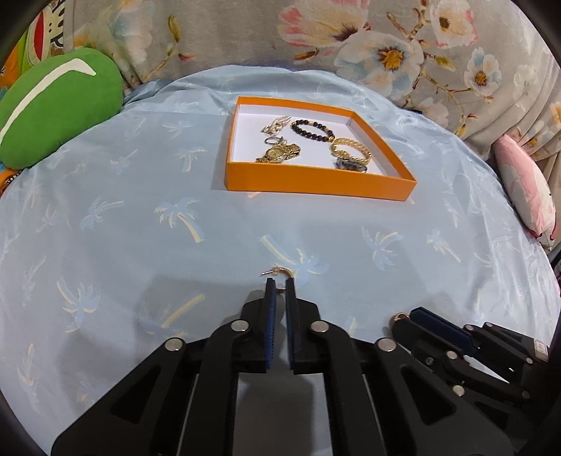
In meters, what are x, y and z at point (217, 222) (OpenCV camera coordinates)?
(-0.050, -0.004, 0.165)

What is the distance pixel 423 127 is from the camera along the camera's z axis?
1.285 feet

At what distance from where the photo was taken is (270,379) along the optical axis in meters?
0.10

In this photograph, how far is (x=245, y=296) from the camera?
12.9 cm

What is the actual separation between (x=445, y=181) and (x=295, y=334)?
0.38 metres

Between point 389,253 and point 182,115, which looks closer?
point 389,253

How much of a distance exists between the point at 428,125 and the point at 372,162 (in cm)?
33.3

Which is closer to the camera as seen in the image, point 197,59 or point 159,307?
point 159,307

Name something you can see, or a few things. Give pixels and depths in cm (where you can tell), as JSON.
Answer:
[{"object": "gold watch", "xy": [279, 153], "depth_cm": 23.2}, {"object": "pink pillow", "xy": [526, 189]}, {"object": "gold hoop earring", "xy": [279, 270]}, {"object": "orange tray", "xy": [316, 182], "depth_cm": 19.6}, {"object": "beaded bracelet", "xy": [312, 129]}, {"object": "green cushion", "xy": [53, 109]}]

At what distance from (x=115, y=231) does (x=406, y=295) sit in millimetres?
243

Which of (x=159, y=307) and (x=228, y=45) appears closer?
(x=159, y=307)

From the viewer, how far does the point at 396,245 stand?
0.588 feet

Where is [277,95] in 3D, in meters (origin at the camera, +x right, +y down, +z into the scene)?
(-0.005, -0.248, 0.352)

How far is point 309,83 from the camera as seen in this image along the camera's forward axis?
34.1 cm

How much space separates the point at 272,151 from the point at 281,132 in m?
0.08

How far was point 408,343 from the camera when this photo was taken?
0.10 m

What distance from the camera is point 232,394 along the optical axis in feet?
0.16

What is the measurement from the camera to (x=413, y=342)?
0.10 meters
